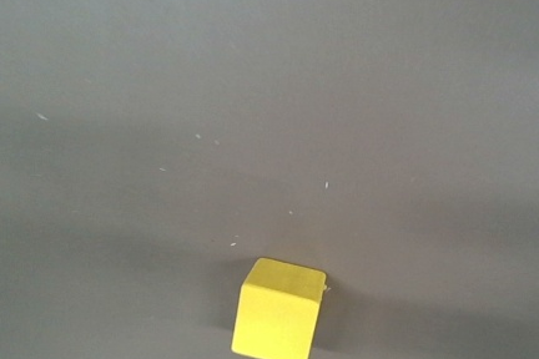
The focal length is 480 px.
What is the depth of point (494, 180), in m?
0.304
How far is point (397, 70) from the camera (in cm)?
29.2
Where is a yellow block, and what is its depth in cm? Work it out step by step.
Pixel: (277, 313)
Opposite edges: (238, 302), (317, 321)
Span in the image = √((317 − 238)² + (321 − 302)²) = 81 px
Actual span ≈ 4.9 cm
Depth = focal length × actual span ÷ span in the image = 480 × 4.9 ÷ 81 = 29.0 cm
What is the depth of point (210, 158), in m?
0.321
